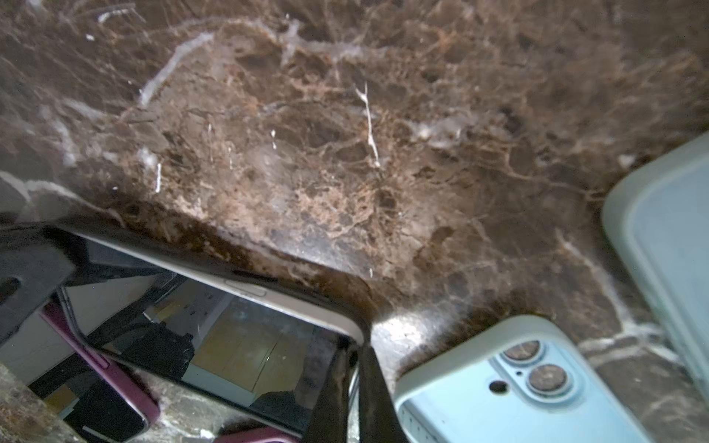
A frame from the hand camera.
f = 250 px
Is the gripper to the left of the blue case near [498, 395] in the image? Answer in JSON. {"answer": true}
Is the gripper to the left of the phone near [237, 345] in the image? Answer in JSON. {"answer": false}
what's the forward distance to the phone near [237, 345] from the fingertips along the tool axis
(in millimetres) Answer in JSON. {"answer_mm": 16}
